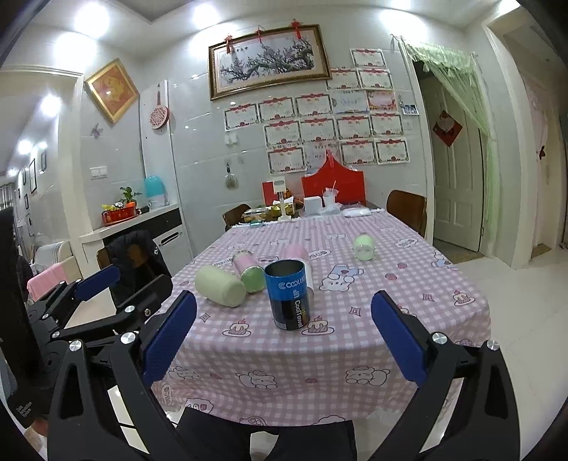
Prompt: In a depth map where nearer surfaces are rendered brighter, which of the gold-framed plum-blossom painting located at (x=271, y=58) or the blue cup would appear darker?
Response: the gold-framed plum-blossom painting

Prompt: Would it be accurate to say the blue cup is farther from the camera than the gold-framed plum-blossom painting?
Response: no

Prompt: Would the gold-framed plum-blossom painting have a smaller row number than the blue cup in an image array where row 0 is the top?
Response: yes

